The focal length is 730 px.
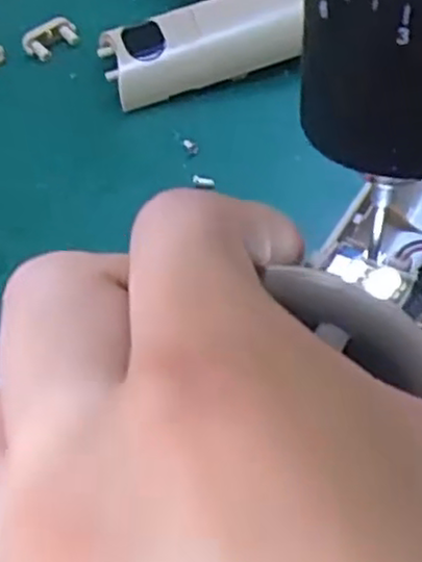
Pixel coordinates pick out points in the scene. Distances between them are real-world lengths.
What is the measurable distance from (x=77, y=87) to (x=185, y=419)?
200 millimetres

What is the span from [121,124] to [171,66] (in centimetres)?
2.5

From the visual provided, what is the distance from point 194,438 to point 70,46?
0.22 metres

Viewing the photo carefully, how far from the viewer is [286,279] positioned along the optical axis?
0.425 feet

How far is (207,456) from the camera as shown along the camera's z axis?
0.07 metres

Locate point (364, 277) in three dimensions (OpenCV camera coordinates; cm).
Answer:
(3.1, -0.1, 14.5)

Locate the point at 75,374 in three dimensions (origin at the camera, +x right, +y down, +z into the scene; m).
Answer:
(-0.018, 0.012, 0.098)

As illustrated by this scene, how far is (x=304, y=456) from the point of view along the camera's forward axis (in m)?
0.07

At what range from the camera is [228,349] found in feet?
0.27

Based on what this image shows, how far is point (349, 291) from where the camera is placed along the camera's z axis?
128mm

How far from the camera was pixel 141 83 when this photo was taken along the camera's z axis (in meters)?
0.24

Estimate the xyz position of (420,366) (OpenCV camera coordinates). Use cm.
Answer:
(3.4, 1.4, 11.5)

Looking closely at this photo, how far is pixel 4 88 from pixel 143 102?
1.98 inches

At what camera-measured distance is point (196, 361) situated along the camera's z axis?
0.267 feet

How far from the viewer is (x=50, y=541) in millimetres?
83

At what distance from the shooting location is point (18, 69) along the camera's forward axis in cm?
26.6

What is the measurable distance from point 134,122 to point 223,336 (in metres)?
0.17
